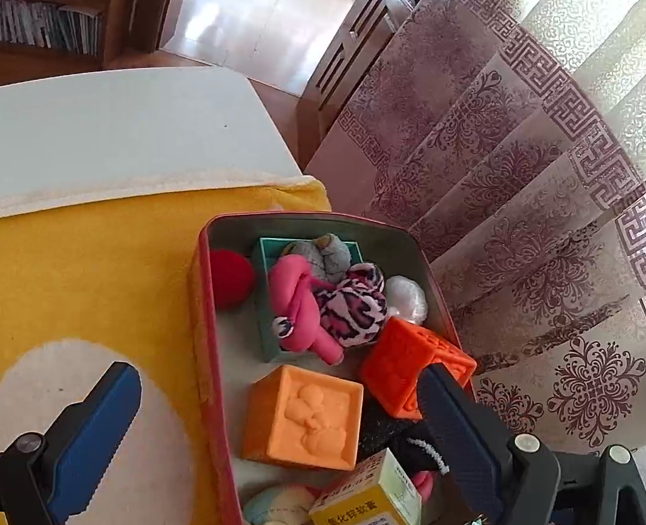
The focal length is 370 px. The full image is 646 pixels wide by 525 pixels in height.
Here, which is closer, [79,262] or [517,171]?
[79,262]

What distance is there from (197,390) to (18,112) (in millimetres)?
324

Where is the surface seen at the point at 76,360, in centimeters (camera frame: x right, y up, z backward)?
(-15.5, -6.3, -18.9)

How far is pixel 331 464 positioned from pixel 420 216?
15.82 inches

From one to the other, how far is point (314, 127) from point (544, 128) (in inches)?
43.95

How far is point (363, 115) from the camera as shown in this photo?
0.75 meters

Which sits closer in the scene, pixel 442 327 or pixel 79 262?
pixel 79 262

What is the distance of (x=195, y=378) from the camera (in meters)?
0.22

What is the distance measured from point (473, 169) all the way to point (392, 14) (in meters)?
0.81

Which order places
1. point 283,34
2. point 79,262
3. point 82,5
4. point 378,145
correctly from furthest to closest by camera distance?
point 283,34 > point 82,5 > point 378,145 > point 79,262

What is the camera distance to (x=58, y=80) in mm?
293

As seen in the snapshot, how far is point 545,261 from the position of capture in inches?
12.18

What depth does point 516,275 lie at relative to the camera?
0.33 meters

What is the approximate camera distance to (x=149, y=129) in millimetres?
312

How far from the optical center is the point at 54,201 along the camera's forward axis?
221 millimetres

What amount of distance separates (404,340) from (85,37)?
5.338ft

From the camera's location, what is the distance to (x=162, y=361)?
218mm

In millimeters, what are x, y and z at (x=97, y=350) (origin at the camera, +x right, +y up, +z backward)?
(-143, -58, -200)

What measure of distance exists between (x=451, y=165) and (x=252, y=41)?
1846mm

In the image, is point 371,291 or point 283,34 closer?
point 371,291

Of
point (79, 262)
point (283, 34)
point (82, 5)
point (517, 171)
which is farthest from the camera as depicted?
point (283, 34)

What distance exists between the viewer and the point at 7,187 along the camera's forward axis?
0.700ft

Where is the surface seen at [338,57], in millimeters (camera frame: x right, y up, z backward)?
(79, 765, -1229)
